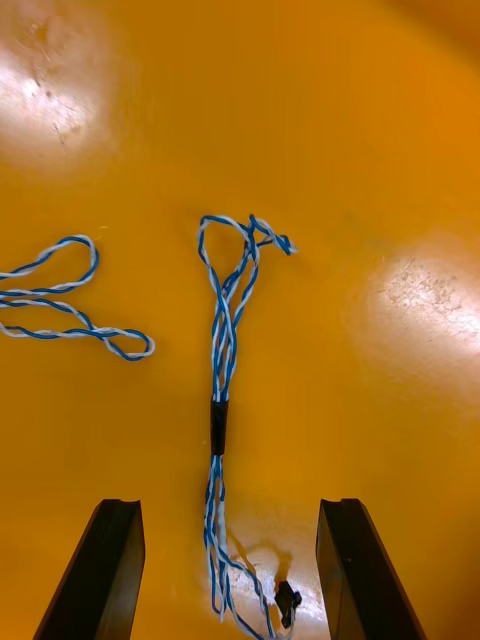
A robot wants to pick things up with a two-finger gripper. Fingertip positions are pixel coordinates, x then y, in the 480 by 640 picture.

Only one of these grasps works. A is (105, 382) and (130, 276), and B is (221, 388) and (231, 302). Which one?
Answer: A

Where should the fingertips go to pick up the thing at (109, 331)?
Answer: [[114, 371], [127, 287]]

